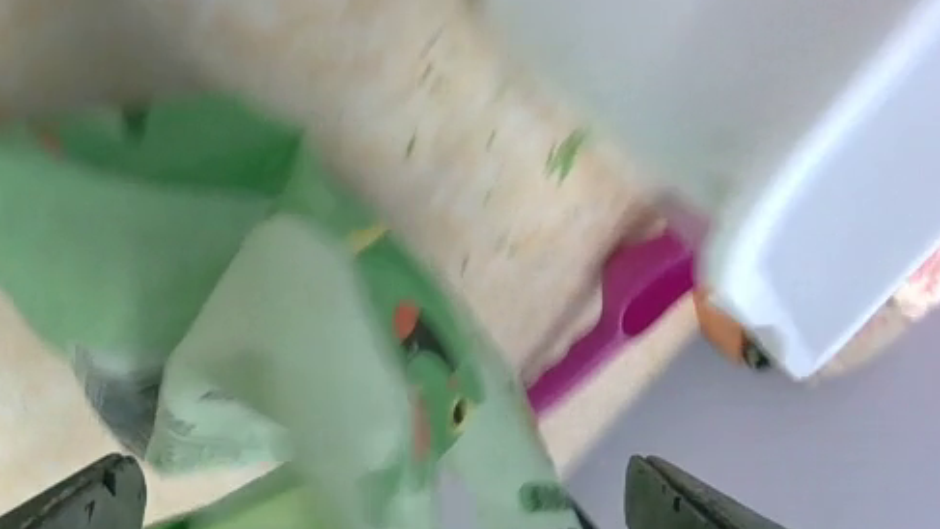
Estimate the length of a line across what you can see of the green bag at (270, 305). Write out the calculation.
True size ≈ 11.4 cm
Edges: (99, 416), (386, 231)
Size in the image = √((386 - 99)² + (416 - 231)²) = 341 px
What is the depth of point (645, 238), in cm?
57.0
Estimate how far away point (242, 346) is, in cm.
18.9
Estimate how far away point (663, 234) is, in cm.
54.2
